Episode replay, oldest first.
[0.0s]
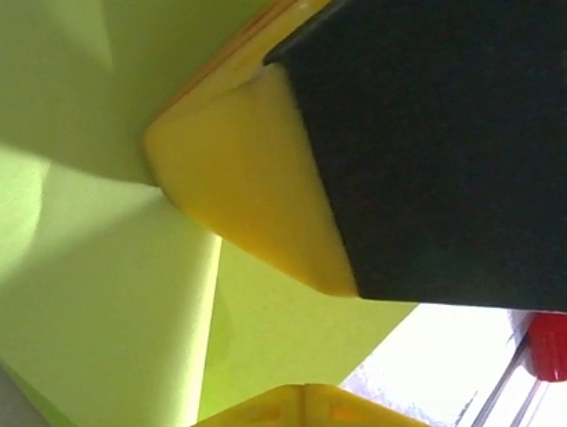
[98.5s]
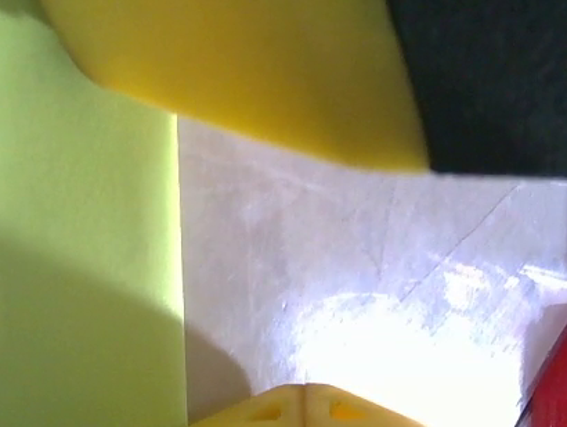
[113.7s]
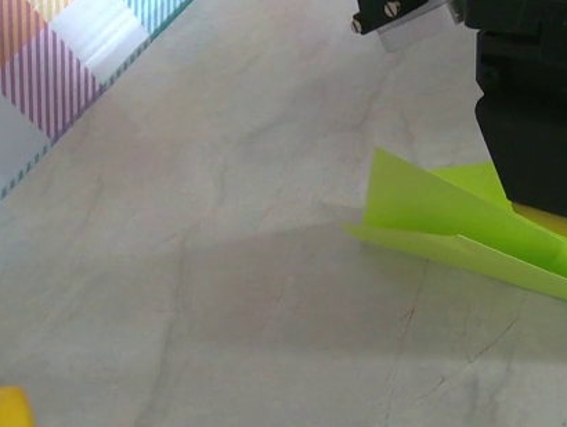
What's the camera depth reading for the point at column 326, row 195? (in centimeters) 35.3
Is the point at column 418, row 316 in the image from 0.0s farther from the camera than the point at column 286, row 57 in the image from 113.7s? no
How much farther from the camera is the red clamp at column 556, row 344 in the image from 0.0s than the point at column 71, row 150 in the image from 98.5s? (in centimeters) 16.6
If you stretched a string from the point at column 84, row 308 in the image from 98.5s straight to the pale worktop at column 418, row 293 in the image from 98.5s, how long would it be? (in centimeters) 8.3
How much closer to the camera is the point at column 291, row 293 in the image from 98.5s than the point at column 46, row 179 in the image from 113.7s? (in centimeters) 44.6
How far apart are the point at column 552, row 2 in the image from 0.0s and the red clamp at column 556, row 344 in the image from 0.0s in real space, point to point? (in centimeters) 21.0
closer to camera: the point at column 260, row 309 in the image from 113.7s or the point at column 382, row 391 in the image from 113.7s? point at column 382, row 391 in the image from 113.7s
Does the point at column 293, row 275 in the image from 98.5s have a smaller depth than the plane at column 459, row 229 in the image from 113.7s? yes
